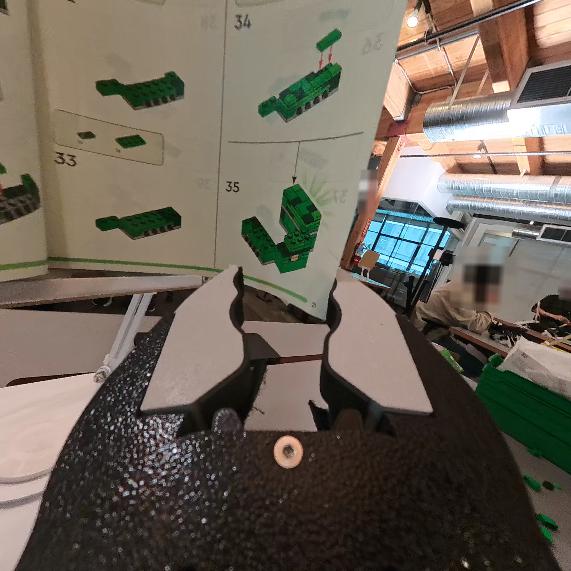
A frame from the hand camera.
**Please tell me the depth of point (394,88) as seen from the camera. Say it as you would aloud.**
One hundred twenty-seven inches.

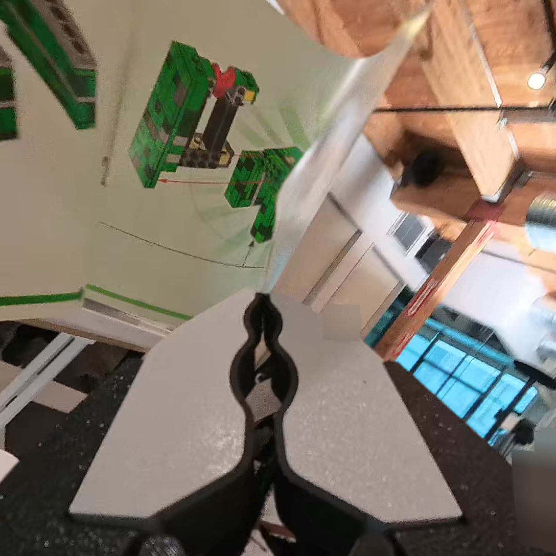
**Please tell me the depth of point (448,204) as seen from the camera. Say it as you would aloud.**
One hundred eighty inches.

